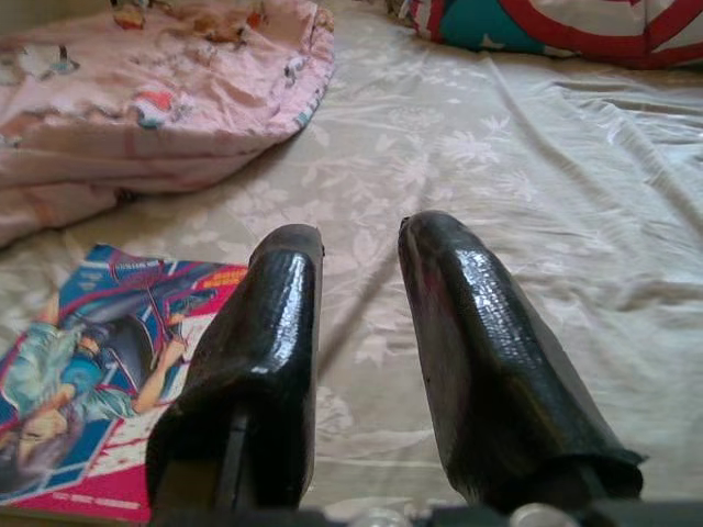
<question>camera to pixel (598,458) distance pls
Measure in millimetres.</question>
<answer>63 millimeters</answer>
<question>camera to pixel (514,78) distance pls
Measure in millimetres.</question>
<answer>856 millimeters</answer>
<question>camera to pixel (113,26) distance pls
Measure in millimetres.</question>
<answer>991 millimeters</answer>
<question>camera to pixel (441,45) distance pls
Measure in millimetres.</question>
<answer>1018 millimeters</answer>
